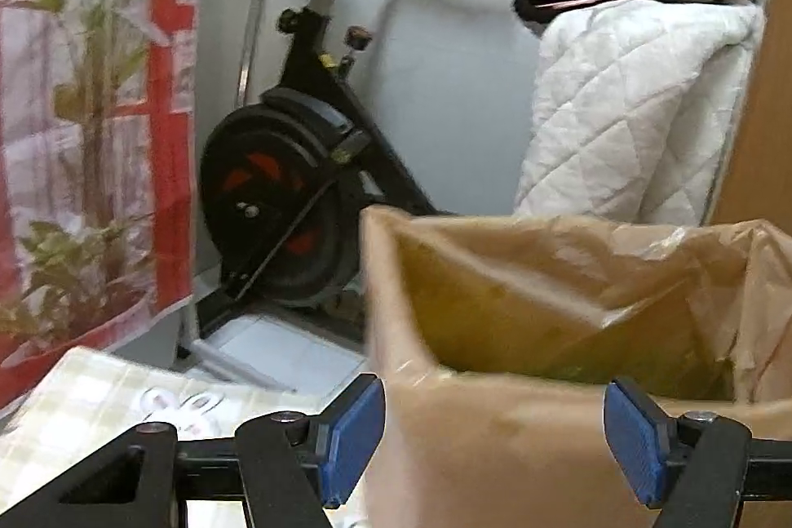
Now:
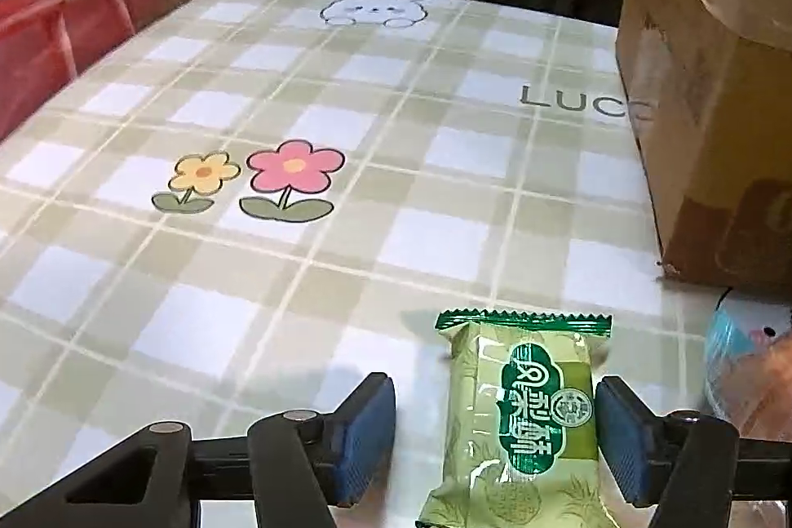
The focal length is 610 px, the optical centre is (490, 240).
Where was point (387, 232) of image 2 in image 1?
out of view
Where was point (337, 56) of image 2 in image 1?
hidden
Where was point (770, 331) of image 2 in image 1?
out of view
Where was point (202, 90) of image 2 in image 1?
out of view
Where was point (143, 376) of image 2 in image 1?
out of view
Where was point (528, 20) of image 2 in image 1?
hidden
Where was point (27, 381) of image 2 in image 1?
out of view
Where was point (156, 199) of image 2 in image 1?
out of view
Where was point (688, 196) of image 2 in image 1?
out of view
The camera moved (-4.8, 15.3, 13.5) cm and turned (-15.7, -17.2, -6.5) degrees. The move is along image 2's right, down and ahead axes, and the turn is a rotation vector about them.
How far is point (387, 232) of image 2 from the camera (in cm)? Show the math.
Same point in image 1: out of view, so can't triangulate
Depth ≈ 22.0 cm
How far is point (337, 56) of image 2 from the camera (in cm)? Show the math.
Same point in image 1: hidden, so can't triangulate
Depth ≈ 32.1 cm
